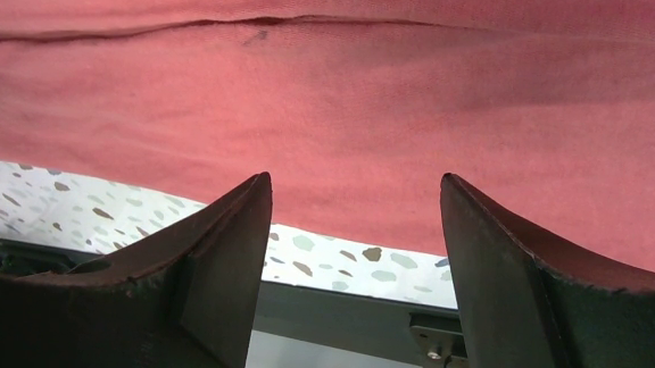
Relative to my fingertips, how far to the side is the cloth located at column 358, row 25? Report lengths in cm.
-> right 0.1 cm
What's the remaining forward stroke to the cloth?
[1] 4.5 cm
[2] 7.2 cm
[3] 11.4 cm
-> 1
